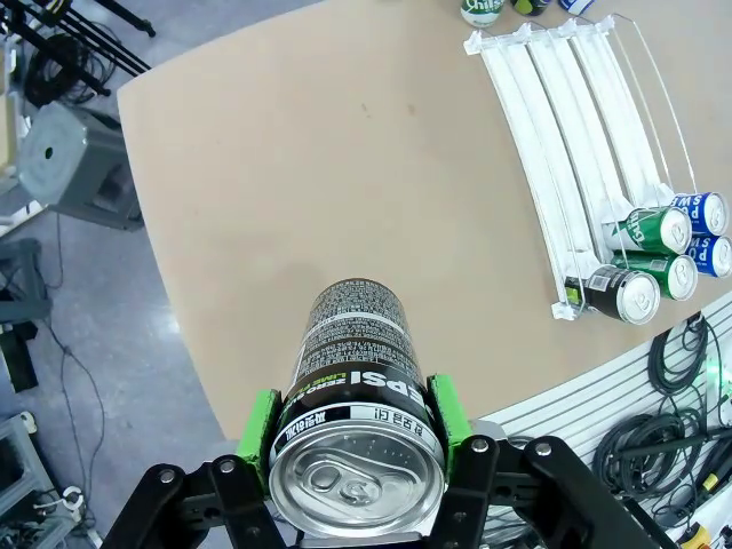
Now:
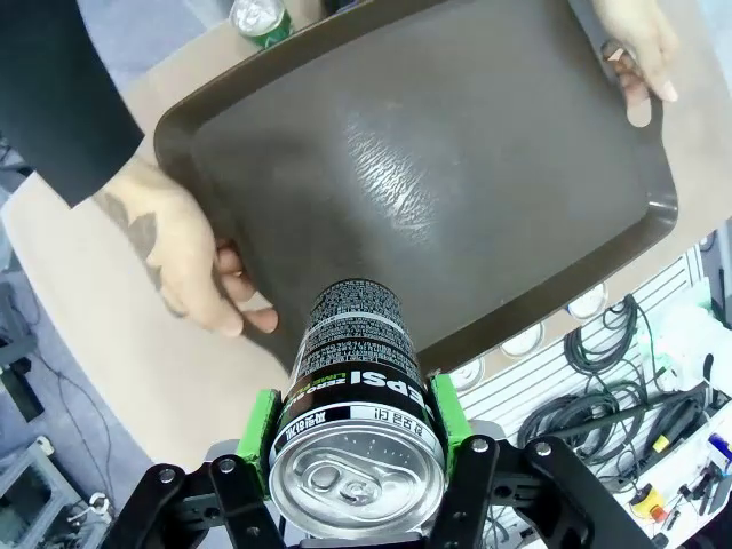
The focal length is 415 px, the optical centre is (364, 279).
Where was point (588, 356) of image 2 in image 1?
[666, 375]
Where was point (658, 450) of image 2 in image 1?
[707, 488]
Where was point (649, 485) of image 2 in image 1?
[697, 523]
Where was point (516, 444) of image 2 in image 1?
[592, 463]
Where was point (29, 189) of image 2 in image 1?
[167, 68]
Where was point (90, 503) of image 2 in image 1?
[63, 496]
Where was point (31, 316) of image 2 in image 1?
[52, 279]
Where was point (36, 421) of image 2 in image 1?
[25, 394]
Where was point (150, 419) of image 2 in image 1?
[234, 357]
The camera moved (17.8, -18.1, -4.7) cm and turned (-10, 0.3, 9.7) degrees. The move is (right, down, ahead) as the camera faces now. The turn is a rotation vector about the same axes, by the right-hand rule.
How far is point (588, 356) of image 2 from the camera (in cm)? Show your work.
In image 1: (666, 375)
Lens distortion: too large to triangulate
Depth by eye ≈ 73.0 cm
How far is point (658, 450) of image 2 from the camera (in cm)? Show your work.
In image 1: (707, 488)
Lens distortion: too large to triangulate
Depth by eye ≈ 77.9 cm
